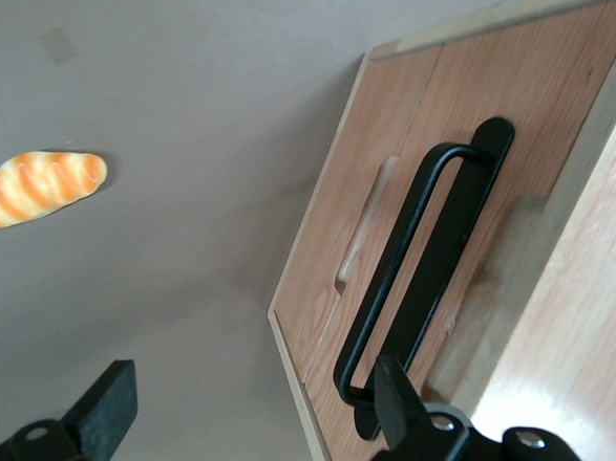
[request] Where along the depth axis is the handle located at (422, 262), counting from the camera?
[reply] 238mm
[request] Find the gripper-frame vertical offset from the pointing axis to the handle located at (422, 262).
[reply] Up by 12mm
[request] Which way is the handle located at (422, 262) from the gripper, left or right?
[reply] Right
